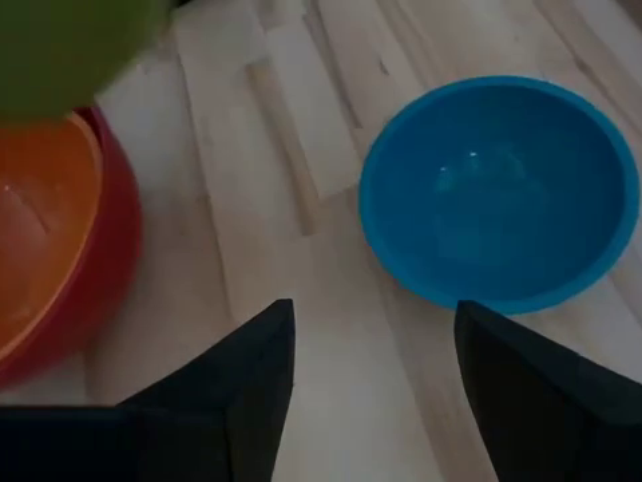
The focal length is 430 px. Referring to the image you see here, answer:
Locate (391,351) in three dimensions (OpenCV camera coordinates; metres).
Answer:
(0.049, 0.077, 0.300)

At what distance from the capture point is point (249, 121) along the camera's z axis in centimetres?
41.4

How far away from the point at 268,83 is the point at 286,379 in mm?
378

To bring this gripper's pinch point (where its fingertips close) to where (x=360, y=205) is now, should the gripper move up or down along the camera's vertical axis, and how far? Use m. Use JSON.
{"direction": "up", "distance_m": 0.041}

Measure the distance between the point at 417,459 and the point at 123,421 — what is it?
0.28 metres

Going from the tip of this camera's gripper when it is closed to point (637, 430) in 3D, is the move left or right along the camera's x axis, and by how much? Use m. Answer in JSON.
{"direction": "right", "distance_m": 0.023}

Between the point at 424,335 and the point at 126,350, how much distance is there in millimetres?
244

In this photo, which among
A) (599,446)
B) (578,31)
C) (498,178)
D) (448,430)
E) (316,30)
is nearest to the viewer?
(599,446)

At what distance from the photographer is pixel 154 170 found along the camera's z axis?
1.399ft

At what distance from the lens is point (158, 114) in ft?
1.49

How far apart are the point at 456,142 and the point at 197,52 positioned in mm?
311

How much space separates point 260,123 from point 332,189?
0.349 ft

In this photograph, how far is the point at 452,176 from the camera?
318 mm

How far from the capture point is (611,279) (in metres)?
0.28

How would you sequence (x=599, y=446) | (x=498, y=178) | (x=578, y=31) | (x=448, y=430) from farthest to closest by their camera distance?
(x=578, y=31) → (x=498, y=178) → (x=448, y=430) → (x=599, y=446)

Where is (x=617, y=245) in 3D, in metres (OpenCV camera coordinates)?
(0.159, 0.002, 0.226)

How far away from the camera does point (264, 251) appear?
0.36m

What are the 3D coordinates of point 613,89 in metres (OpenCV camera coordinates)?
(0.222, -0.115, 0.320)

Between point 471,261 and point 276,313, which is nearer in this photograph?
point 276,313

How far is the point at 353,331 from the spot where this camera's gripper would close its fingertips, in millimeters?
209

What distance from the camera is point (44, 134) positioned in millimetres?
356

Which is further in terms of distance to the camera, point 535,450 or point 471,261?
point 471,261

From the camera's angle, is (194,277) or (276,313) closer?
(276,313)

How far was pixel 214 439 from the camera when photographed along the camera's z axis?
0.184 feet

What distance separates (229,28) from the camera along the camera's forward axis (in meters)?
0.47

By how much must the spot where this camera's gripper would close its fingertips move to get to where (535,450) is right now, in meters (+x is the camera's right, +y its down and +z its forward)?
(0.022, 0.015, -0.040)

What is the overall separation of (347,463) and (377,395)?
0.05 meters
